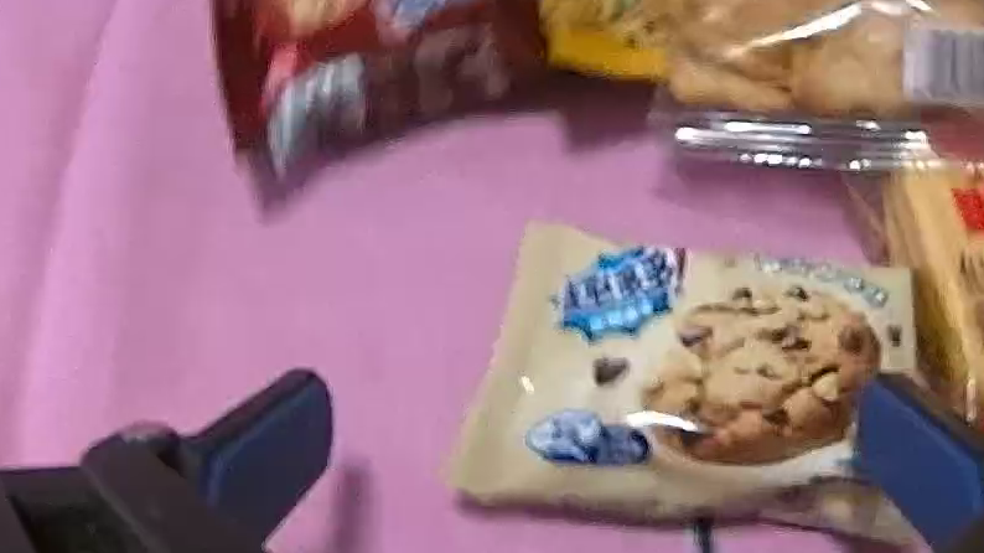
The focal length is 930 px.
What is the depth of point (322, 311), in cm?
19.1
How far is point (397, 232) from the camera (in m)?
0.207
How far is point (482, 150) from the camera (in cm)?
22.6
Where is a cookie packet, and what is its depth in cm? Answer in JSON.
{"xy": [656, 384], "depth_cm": 16.8}
